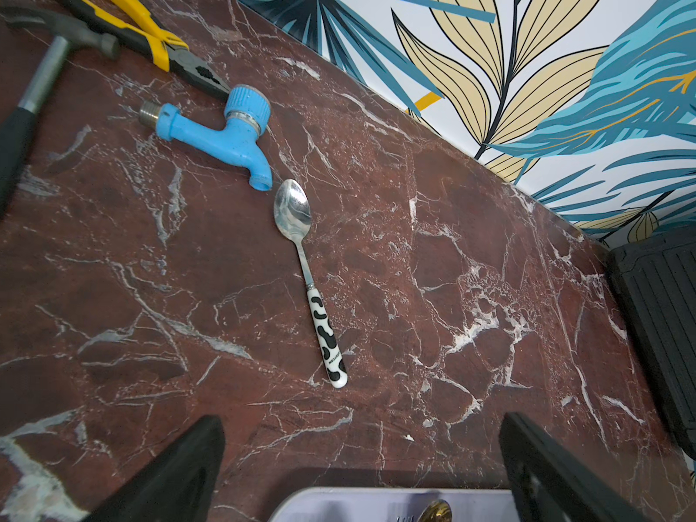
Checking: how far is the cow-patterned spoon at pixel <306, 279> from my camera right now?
From the viewpoint of this photo, the cow-patterned spoon at pixel <306, 279> is 27cm away.

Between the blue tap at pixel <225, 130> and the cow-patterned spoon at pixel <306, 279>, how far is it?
The actual distance between the cow-patterned spoon at pixel <306, 279> and the blue tap at pixel <225, 130> is close to 14cm.

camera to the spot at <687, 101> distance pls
In camera coordinates, the spot at <687, 101> has a depth of 41cm.

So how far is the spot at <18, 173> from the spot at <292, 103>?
The vector from the spot at <18, 173> to the spot at <292, 103> has a length of 24cm.

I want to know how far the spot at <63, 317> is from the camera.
Measured from the camera, the spot at <63, 317> is 19cm away.

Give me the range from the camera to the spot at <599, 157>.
As far as I can tell, the spot at <599, 157> is 51cm from the camera.

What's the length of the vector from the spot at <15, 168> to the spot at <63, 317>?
The 3D distance between the spot at <15, 168> and the spot at <63, 317> comes to 10cm.

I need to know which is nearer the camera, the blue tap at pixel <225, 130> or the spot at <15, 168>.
In the depth comparison of the blue tap at pixel <225, 130> and the spot at <15, 168>, the closer one is the spot at <15, 168>.

